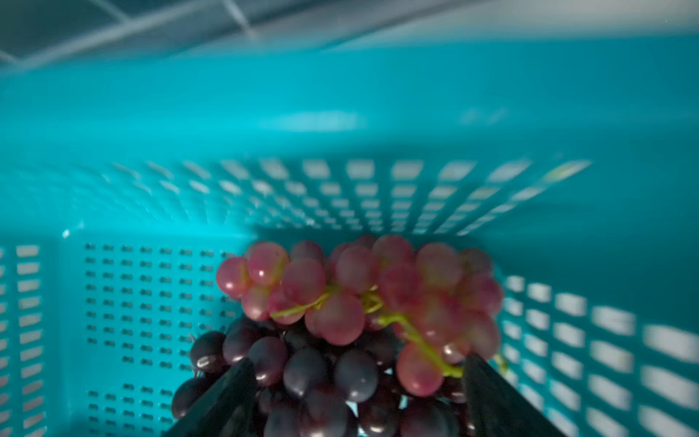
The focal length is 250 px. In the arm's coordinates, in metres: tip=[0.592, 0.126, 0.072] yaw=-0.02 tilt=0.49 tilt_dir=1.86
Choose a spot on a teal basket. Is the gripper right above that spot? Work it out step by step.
Teal basket: pixel (134, 150)
Spot straight below the gripper: (365, 315)
Offset right in the image: about -0.046 m
Offset up in the image: about 0.067 m
Image right, in the arm's axes = (cos(yaw), sin(yaw)) = (cos(-0.02), sin(-0.02)) = (1.000, -0.020)
Image up, in the arm's axes = (-sin(yaw), cos(yaw)) = (0.020, 1.000)
Move = offset right * image right + offset up * image up = -0.046 * (1.000, -0.020) + 0.067 * (0.020, 1.000) = (-0.045, 0.068) m
New position = tip + move = (0.592, 0.126) + (-0.045, 0.068) = (0.547, 0.194) m
Length of the move = sqrt((-0.045)^2 + 0.068^2) = 0.082 m
Lined up (within 0.02 m)? 0.082 >= 0.02, so no
